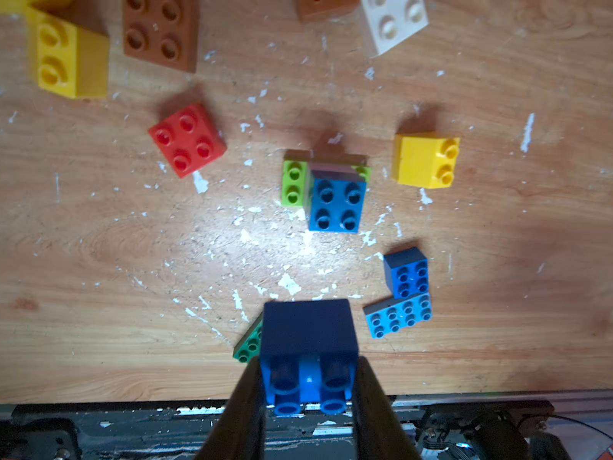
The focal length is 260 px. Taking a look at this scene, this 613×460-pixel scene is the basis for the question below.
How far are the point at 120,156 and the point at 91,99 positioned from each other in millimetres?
34

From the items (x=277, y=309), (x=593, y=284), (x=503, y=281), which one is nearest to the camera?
(x=277, y=309)

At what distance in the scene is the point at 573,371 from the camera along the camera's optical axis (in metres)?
0.36

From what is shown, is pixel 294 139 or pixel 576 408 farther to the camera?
pixel 576 408

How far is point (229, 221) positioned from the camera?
0.657ft

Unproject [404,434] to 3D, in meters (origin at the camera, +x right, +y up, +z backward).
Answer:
(0.023, -0.045, -0.062)

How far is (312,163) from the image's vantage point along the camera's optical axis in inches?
7.05

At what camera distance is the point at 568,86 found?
7.52 inches

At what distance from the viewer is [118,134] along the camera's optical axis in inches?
6.50

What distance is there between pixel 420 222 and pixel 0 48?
29.7cm

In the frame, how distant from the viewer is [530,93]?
190mm

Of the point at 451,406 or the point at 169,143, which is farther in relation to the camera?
the point at 451,406

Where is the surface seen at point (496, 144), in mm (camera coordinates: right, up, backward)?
(151, 64, -203)

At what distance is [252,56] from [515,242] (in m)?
0.28

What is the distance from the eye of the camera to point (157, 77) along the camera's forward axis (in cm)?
15.5

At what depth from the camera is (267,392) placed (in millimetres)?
87

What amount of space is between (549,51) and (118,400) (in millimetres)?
467

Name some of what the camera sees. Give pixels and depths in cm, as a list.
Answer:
- blue brick [307, 331]: 8.7 cm
- lime plate [293, 182]: 18.2 cm
